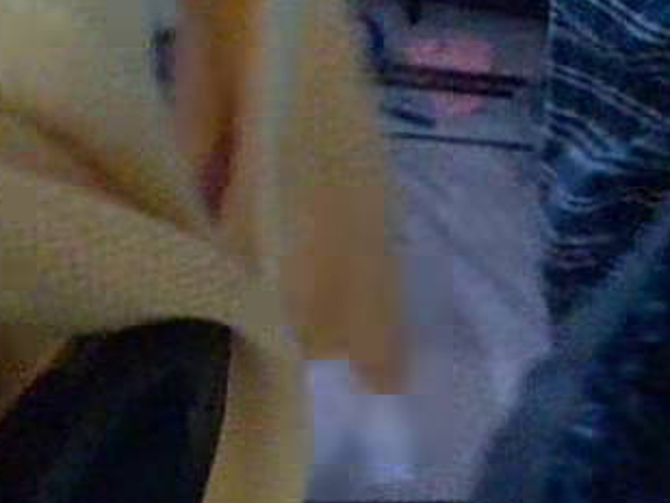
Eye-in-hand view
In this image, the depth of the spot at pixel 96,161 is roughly 88 mm.
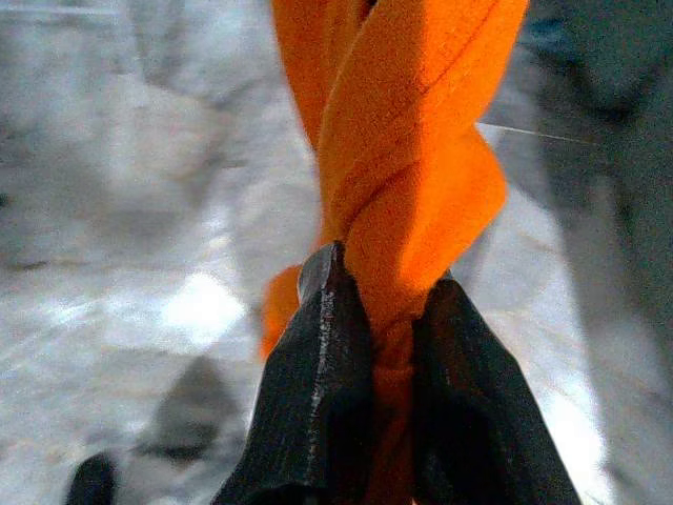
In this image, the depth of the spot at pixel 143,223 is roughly 814 mm.
